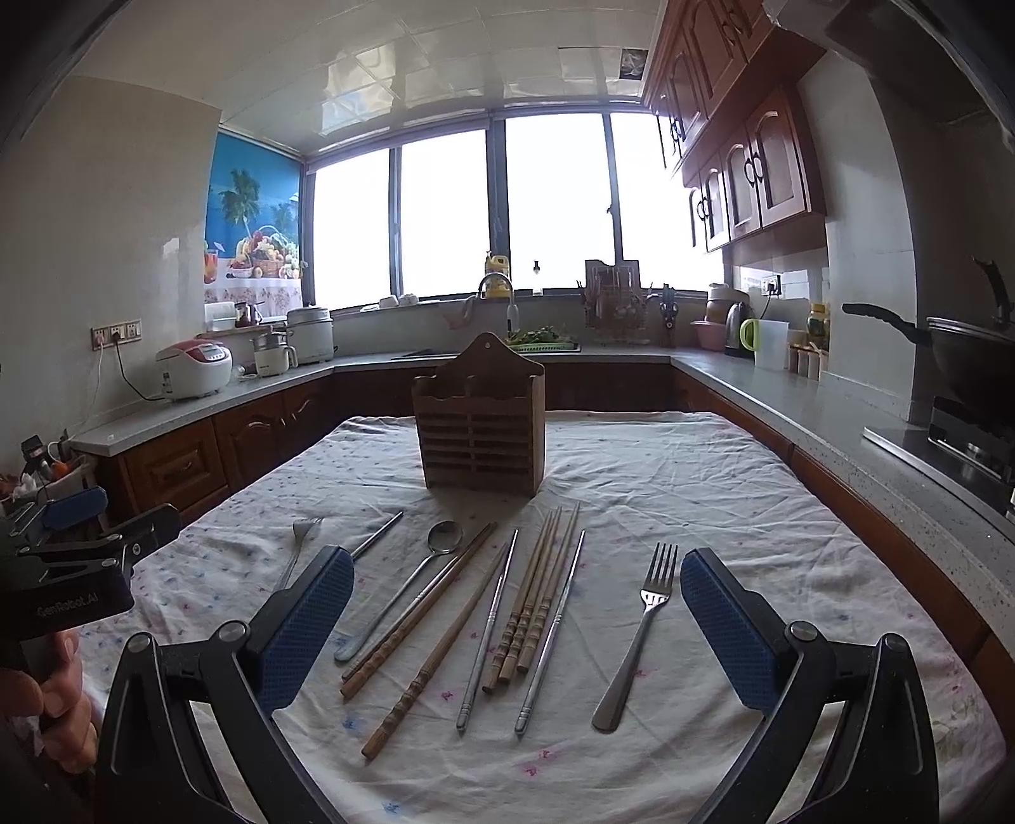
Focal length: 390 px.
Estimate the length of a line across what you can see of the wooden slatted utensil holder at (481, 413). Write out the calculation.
Physical size ≈ 19.3 cm
Edge pixels: (477, 490), (479, 334)
Apparent size = √((479 − 477)² + (490 − 334)²) = 156 px
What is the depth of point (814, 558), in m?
0.268
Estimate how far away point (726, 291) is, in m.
1.488
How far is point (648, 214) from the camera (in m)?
1.857
